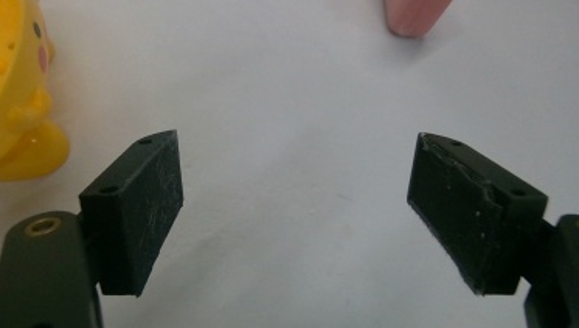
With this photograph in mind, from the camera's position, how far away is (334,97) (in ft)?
0.632

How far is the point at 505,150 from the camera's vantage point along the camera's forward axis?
19.8 centimetres

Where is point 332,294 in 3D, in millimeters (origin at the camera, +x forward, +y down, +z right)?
(148, 57, 19)

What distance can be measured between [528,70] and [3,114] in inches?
11.19

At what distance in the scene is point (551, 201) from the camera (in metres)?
0.189

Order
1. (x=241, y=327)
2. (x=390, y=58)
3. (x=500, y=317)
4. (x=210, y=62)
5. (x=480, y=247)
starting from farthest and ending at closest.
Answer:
(x=390, y=58) → (x=210, y=62) → (x=500, y=317) → (x=241, y=327) → (x=480, y=247)

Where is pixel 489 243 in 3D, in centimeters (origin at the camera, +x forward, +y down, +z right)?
(7.7, 1.8, 4.4)

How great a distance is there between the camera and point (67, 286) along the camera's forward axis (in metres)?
0.055

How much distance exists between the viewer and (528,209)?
0.240 ft

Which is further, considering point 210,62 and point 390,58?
point 390,58

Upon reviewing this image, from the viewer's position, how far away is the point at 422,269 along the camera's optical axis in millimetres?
160

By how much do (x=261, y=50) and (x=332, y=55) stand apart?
4.4 centimetres

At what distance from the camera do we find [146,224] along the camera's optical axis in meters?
0.084

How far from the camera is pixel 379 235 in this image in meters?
0.163

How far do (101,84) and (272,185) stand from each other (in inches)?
4.09

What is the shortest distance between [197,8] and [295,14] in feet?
0.201

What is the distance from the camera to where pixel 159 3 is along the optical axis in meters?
0.200

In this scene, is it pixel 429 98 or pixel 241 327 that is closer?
pixel 241 327

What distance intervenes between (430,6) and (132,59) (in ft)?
0.571

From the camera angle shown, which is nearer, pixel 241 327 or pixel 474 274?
pixel 474 274

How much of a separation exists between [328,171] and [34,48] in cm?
13.3

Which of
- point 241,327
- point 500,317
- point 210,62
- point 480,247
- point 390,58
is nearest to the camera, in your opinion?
point 480,247

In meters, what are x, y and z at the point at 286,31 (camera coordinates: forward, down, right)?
(0.208, -0.082, -0.002)
